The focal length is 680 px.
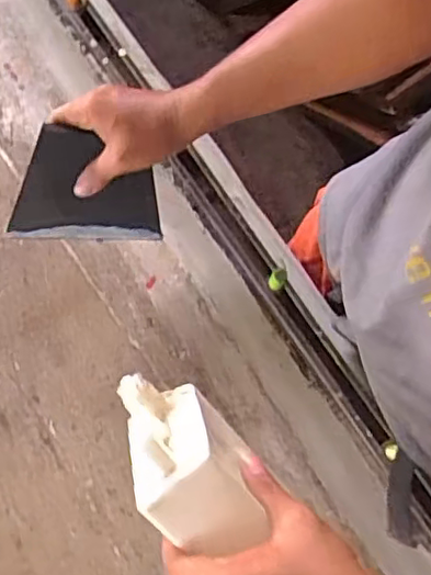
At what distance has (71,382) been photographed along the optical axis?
685 mm

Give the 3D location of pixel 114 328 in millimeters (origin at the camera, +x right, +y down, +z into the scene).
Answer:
(-103, 40, 689)

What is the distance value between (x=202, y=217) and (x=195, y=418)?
0.957ft

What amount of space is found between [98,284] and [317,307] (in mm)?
224

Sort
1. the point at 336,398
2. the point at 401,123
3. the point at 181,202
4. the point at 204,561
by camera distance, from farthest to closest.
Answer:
the point at 401,123 → the point at 181,202 → the point at 336,398 → the point at 204,561

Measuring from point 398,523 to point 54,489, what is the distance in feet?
1.043

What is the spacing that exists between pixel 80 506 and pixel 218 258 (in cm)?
27.6

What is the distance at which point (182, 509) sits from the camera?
0.426 meters

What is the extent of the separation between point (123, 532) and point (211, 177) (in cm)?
35.3

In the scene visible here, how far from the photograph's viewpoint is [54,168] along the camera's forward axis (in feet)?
1.972

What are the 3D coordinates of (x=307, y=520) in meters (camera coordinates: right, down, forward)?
(0.055, 0.140, 0.428)

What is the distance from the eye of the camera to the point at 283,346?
690 mm

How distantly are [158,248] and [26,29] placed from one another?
0.295 metres

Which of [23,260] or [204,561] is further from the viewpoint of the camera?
[23,260]

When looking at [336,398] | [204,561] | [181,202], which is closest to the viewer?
[204,561]

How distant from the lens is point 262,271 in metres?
0.670

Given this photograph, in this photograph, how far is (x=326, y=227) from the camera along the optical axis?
0.667 metres

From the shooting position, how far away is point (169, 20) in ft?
5.009

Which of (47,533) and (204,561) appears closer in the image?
(204,561)

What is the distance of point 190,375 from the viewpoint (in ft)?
2.242

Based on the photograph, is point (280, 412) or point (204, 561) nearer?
point (204, 561)

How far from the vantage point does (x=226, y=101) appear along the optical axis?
548 mm

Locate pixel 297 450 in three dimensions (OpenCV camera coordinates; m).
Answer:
(0.079, 0.156, 0.674)
